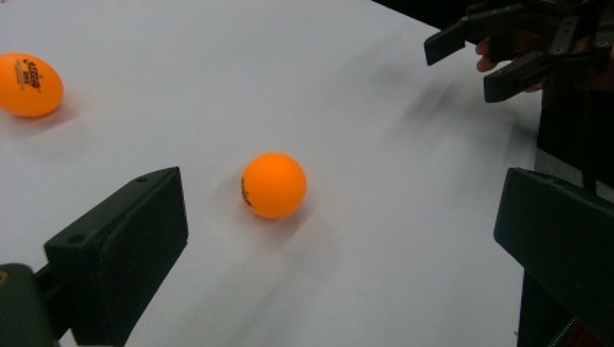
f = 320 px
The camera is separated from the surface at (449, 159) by 0.28 m.
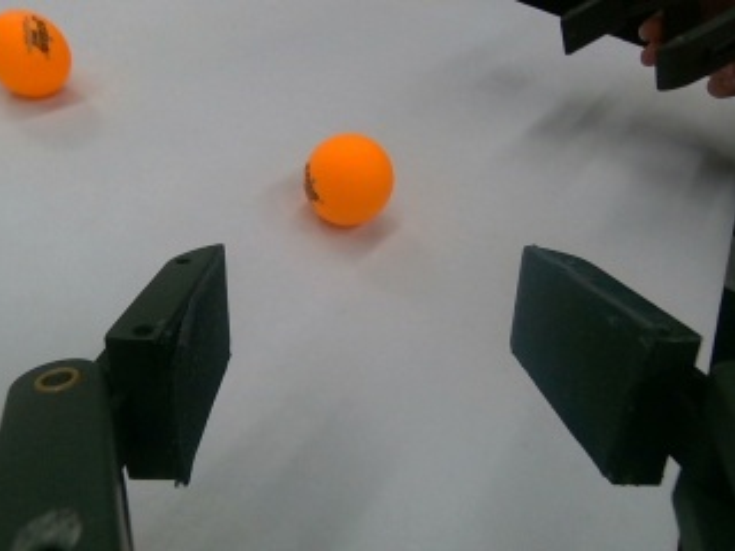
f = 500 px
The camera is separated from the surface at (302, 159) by 0.26 m.
